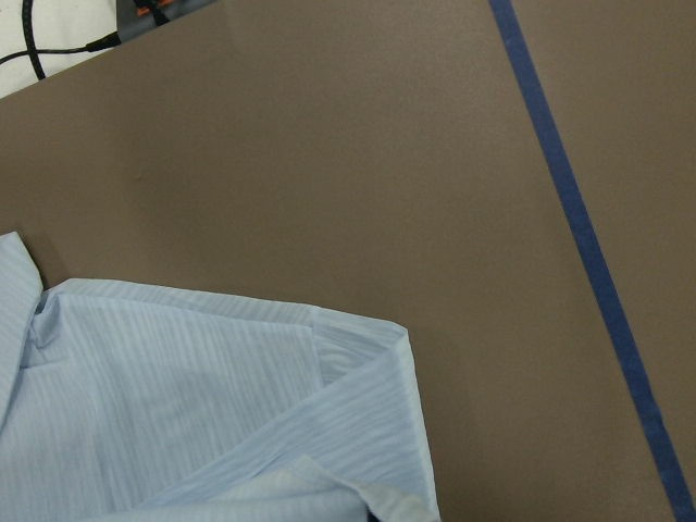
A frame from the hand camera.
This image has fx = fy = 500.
At what distance from the camera does the surface at 137,227 appear in cm? A rough figure will do. Return JSON. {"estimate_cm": 29}
What's the camera's distance to the surface at 594,211 in cm? A rough figure will do. Return JSON. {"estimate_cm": 25}
What's the straight distance from the surface at 137,227 over to the surface at 594,211 in cm? A rough figure will do. Return JSON. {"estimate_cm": 24}
Could you work out the distance between the surface at 184,385 and the surface at 502,61 in cm? A rough figure will do. Return JSON. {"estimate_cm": 24}
